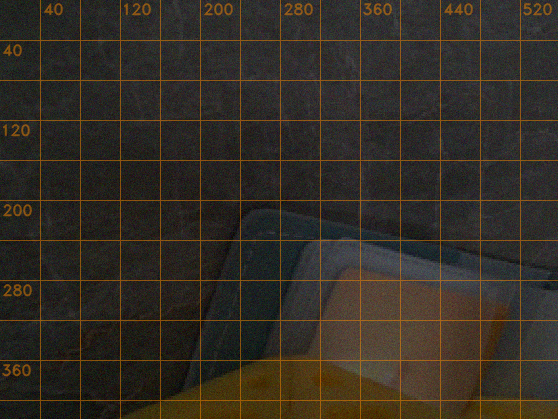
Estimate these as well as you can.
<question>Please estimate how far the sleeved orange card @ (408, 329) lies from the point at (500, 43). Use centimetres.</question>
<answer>about 6.4 cm</answer>
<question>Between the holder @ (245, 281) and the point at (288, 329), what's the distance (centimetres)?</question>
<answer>about 1.4 cm</answer>
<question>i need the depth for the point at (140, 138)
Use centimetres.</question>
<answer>about 7.1 cm</answer>
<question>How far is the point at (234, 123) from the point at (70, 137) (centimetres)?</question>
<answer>about 2.5 cm</answer>
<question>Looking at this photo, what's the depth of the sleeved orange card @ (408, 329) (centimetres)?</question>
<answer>about 10.4 cm</answer>
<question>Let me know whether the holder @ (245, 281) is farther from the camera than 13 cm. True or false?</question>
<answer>false</answer>
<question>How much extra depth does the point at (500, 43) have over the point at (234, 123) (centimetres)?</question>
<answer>about 2.1 cm</answer>
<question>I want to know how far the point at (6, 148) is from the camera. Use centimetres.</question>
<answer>about 6.3 cm</answer>
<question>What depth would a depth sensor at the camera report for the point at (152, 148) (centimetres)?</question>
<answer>about 7.2 cm</answer>
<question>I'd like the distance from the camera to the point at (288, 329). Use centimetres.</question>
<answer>about 9.3 cm</answer>
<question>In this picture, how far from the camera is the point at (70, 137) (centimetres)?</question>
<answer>about 6.6 cm</answer>
